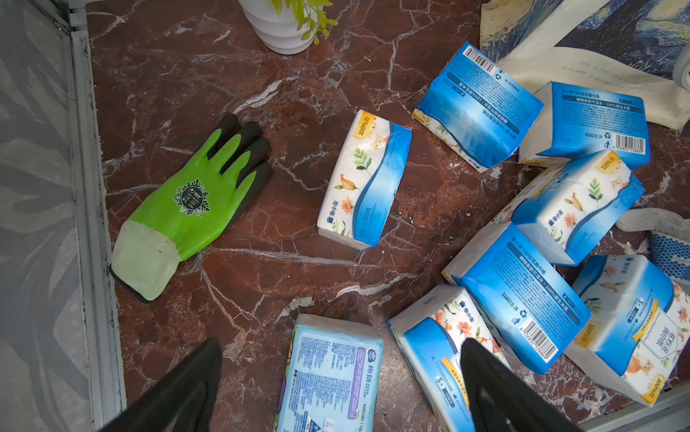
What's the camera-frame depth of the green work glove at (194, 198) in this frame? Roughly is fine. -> 308 millimetres
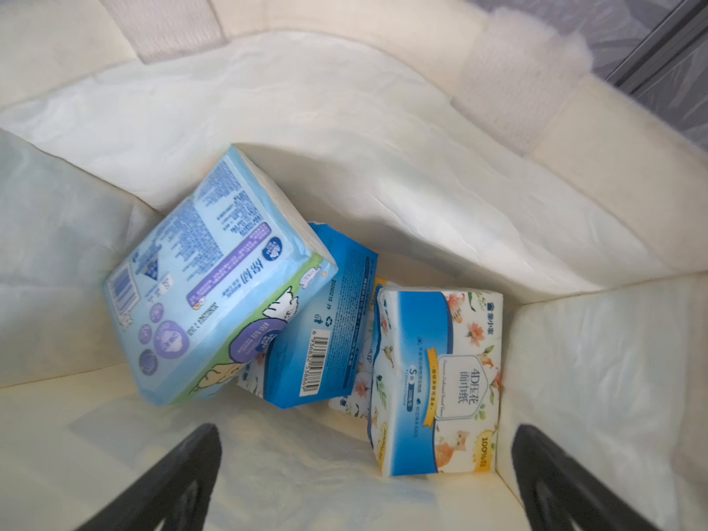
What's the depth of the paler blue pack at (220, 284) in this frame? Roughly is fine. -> 183 millimetres
